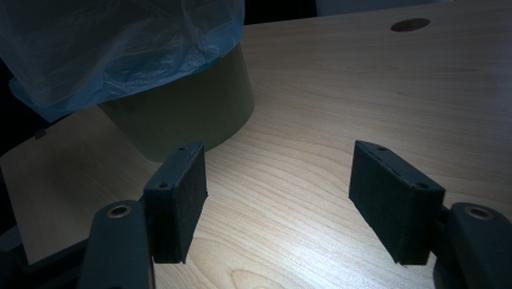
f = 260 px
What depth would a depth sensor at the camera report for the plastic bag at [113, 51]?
Close to 0.190 m.
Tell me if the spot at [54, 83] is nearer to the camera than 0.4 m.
Yes.
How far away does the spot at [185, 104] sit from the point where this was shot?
About 0.252 m.
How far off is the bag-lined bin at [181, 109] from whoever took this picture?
I'd estimate 0.253 m.
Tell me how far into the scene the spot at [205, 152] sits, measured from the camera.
Roughly 0.288 m from the viewpoint.
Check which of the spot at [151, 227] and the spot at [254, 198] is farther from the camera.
The more distant is the spot at [254, 198].
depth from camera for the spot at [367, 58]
About 0.338 m.
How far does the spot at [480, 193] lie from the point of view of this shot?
0.159 m from the camera.
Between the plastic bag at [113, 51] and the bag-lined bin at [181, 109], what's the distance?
Approximately 0.078 m.
